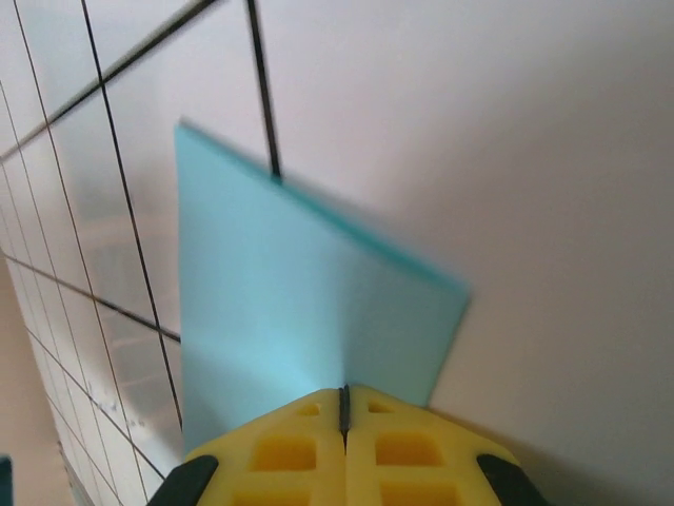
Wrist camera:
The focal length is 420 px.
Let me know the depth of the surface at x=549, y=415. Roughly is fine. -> 6 cm
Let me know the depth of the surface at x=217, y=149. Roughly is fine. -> 11 cm
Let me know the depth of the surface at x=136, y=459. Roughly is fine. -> 27 cm
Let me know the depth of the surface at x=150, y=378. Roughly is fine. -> 20 cm
